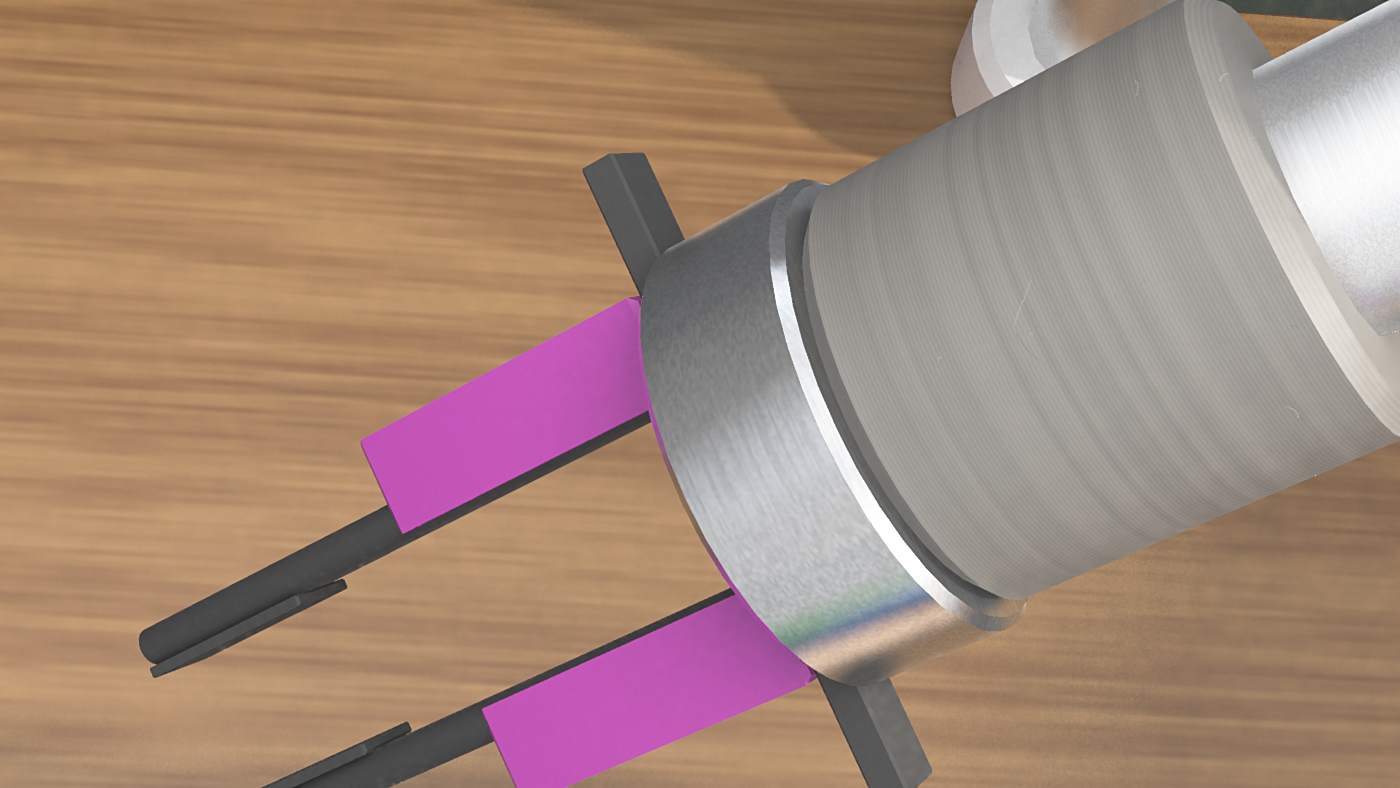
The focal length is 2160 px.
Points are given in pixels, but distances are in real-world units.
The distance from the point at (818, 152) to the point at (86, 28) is 20.1 centimetres.
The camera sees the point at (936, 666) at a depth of 54.0 centimetres.
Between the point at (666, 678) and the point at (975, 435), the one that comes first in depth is the point at (975, 435).
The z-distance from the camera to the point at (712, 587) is 54.2 centimetres.
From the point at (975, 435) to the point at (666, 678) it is 7.5 centimetres.
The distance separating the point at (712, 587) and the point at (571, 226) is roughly 10.6 centimetres.
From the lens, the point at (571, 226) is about 57.7 centimetres away.
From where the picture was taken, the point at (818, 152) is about 59.3 centimetres away.
